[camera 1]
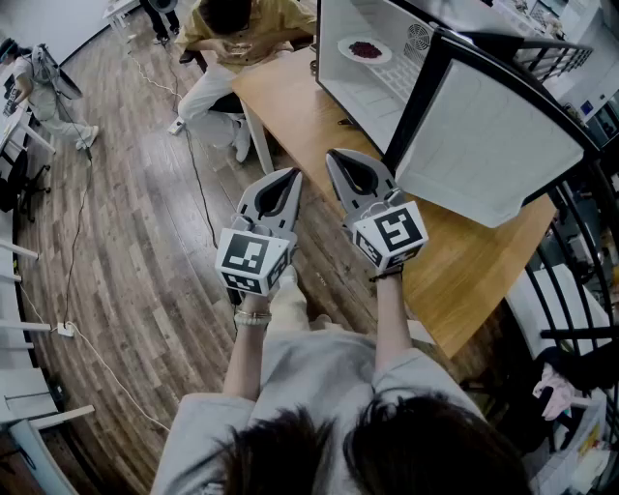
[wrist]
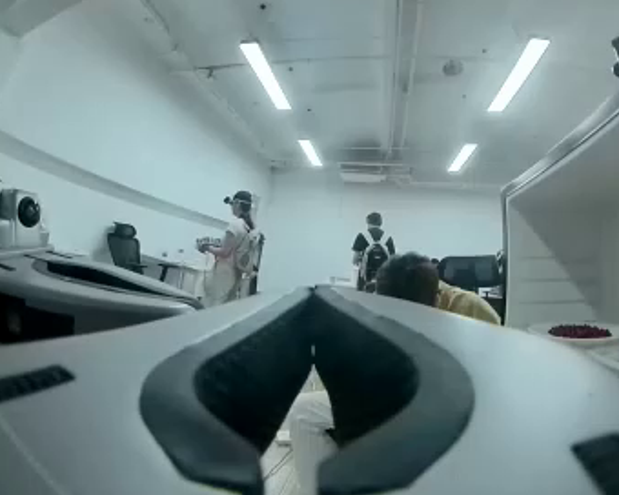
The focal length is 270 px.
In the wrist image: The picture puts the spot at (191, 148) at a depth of 3.46 meters.
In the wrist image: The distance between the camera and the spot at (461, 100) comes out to 3.30 meters.
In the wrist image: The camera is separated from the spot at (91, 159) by 2.15 meters.
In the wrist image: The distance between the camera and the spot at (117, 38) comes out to 1.91 meters.
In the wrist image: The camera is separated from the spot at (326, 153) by 5.15 meters.
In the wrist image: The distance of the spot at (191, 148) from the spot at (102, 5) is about 2.09 meters.
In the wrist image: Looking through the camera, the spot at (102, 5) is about 1.60 meters away.
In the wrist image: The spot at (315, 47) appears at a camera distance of 2.54 meters.
